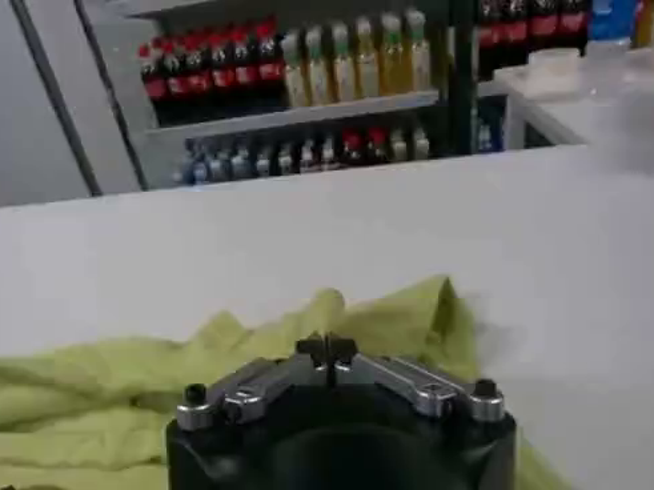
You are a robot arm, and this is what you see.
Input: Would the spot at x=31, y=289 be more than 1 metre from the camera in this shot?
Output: No.
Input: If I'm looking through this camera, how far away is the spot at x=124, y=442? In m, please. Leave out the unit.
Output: 0.274
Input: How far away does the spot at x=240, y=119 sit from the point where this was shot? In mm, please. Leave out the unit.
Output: 1309
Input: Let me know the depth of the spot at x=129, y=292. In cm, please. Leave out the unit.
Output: 44.2
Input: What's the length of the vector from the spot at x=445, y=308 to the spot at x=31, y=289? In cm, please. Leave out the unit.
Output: 44.1
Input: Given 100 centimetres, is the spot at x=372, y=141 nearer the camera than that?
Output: No.
